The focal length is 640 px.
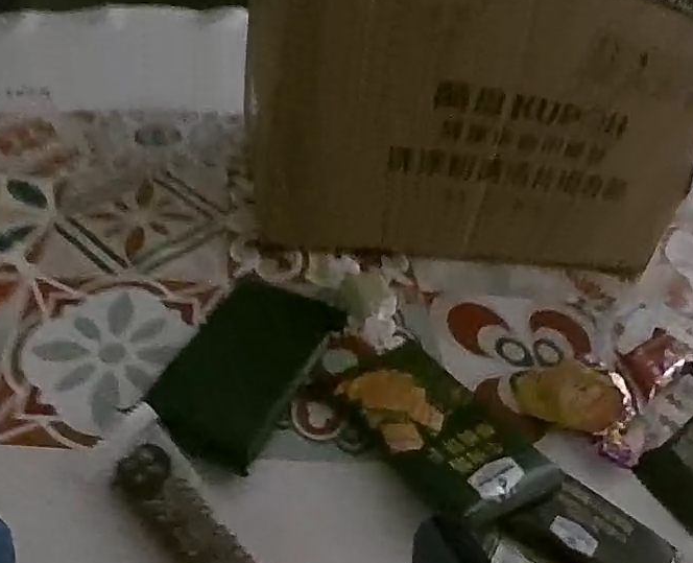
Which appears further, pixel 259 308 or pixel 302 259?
pixel 302 259

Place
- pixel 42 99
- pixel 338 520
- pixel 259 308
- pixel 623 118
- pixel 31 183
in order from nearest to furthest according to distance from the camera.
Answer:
1. pixel 338 520
2. pixel 259 308
3. pixel 623 118
4. pixel 31 183
5. pixel 42 99

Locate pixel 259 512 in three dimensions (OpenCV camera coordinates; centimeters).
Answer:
(-2.7, 7.4, 19.6)

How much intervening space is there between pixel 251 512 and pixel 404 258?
165 millimetres

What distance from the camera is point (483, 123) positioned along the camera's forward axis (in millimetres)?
279

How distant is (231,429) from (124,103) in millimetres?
307

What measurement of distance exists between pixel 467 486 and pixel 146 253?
183mm

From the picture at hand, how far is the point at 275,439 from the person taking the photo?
0.221 metres

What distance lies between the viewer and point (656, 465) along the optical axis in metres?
0.235

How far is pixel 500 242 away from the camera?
1.069ft

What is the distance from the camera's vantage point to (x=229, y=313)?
25.5cm

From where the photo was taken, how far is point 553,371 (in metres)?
0.257

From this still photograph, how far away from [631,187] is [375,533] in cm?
22.5

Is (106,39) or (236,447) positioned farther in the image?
(106,39)

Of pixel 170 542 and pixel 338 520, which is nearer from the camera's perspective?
pixel 170 542

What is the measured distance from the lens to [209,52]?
1.765 feet

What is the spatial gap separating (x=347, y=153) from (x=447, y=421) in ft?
0.408

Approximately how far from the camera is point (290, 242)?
12.06 inches

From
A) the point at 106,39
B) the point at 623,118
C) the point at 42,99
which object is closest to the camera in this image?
the point at 623,118

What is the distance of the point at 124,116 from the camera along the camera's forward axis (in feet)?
1.356

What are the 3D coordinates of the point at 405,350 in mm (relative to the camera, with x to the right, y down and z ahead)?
(24, 28, 261)

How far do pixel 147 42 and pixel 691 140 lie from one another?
465 millimetres

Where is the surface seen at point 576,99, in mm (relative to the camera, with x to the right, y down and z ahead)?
(109, -84, 277)
